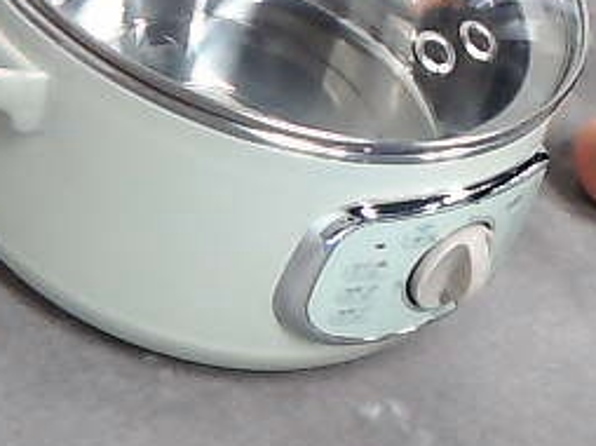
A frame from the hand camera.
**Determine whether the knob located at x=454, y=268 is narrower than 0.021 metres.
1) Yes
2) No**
2

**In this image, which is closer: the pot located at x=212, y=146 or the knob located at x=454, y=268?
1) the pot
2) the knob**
1

